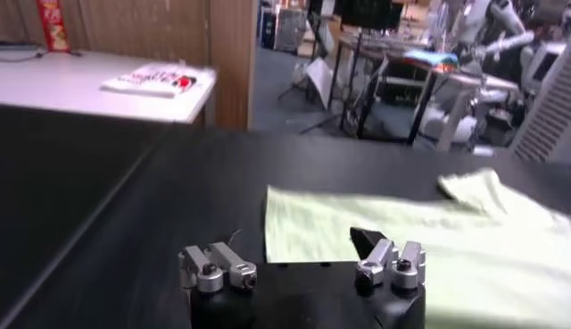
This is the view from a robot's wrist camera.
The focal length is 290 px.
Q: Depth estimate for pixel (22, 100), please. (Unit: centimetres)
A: 66.3 centimetres
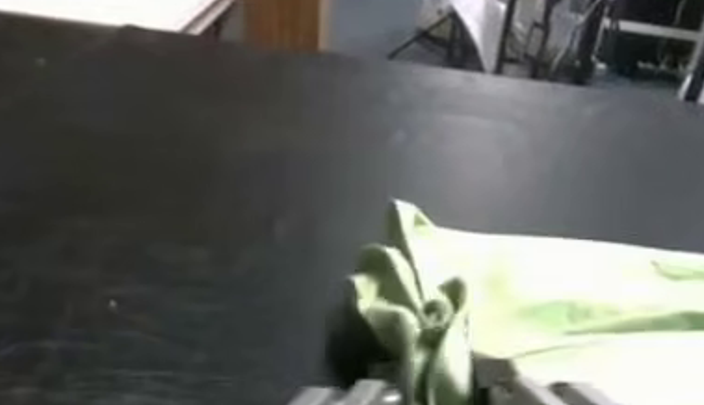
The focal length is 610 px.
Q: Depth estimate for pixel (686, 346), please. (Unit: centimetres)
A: 24.2 centimetres
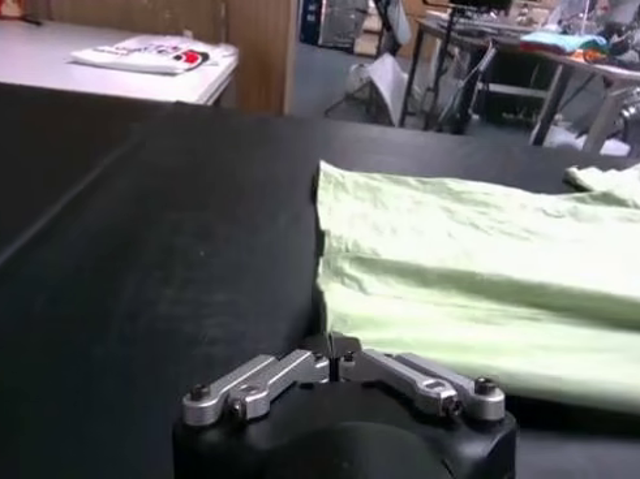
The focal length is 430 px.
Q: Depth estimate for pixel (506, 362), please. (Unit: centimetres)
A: 24.8 centimetres
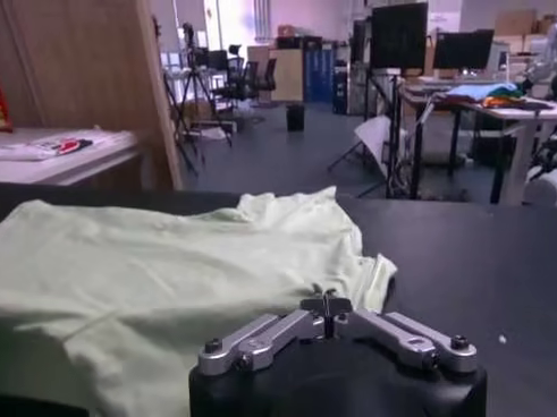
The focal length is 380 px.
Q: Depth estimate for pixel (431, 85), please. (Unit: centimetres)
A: 268.5 centimetres
